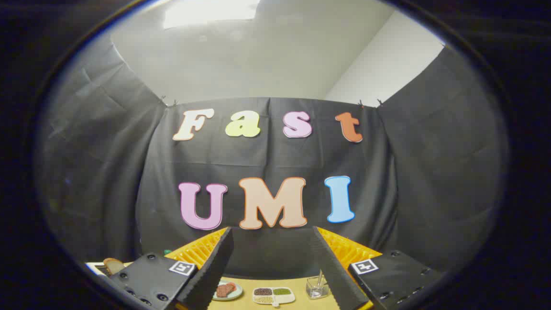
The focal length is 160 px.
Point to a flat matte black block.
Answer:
(150,278)

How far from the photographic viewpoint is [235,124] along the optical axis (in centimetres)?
96.2

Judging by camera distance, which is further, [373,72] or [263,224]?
[373,72]

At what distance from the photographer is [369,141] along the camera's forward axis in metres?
0.928

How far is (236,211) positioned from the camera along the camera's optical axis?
29.37 inches

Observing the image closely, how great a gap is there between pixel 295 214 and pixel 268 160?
14.47 inches

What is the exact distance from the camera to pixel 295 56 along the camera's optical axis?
61.41 inches

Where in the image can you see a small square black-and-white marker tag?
[181, 268]

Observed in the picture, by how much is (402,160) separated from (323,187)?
0.587 metres

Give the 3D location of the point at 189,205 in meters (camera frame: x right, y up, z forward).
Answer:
(-0.489, -0.318, 0.750)

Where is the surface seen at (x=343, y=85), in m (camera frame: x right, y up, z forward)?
(0.904, 1.084, 1.777)

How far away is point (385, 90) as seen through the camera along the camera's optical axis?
100.5 cm

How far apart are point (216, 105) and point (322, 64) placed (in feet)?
4.987

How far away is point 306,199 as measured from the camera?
2.541 feet

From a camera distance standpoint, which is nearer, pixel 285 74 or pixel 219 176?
pixel 219 176

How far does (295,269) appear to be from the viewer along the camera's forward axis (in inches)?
24.07

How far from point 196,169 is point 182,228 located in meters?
0.415

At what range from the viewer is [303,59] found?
1599 mm

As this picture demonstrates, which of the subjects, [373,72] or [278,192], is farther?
[373,72]
